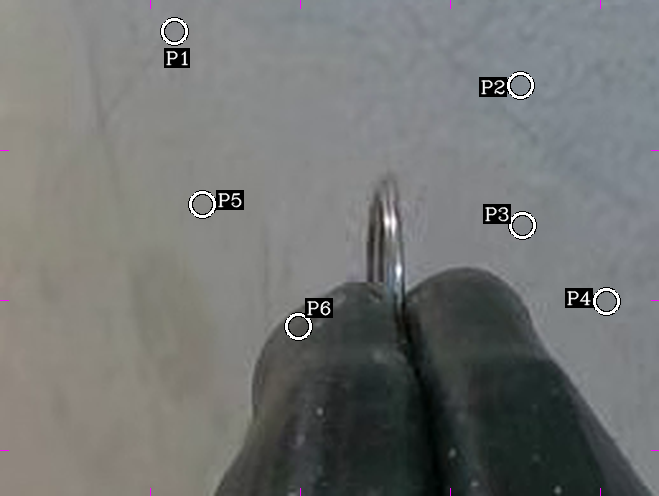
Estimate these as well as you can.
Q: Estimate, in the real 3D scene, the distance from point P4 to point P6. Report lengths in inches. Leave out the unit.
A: 5.3
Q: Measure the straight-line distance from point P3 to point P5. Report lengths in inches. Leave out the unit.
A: 5.7
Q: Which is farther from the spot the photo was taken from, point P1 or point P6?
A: point P1
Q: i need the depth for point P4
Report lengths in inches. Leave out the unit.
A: 8.4
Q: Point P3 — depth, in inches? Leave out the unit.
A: 9.0
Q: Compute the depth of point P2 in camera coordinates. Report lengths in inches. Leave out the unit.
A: 8.6
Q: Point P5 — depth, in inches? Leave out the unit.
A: 13.5
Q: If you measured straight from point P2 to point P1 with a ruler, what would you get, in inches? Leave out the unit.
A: 5.8
